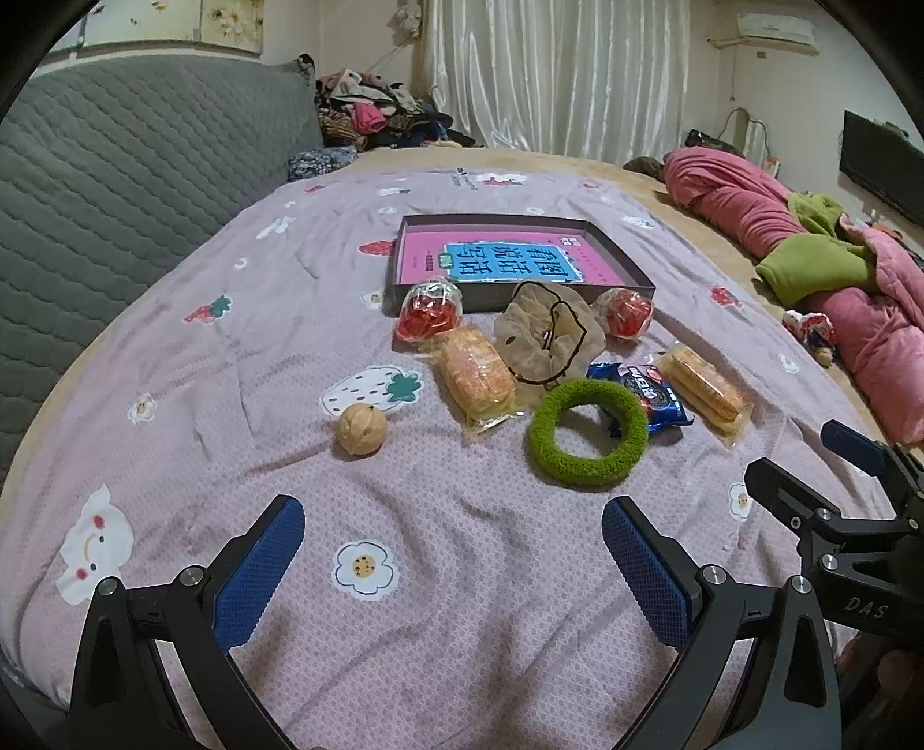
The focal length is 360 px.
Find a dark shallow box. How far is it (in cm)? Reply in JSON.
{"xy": [632, 276], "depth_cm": 41.2}
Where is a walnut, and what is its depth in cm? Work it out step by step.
Pixel: (361, 430)
Edge pixels: (349, 454), (373, 405)
Size in pixels = sqrt((373 - 349)^2 + (454 - 405)^2) = 55 px
Real size: about 3.6 cm
Depth = focal length * real size / size in pixels = 360 * 3.6 / 55 = 23.6 cm
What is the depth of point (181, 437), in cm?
22.4
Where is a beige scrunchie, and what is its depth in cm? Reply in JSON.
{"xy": [549, 334], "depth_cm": 28.1}
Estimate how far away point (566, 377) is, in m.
0.24
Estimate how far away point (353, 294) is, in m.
0.38
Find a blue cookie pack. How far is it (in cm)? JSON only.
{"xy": [652, 394], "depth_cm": 23.5}
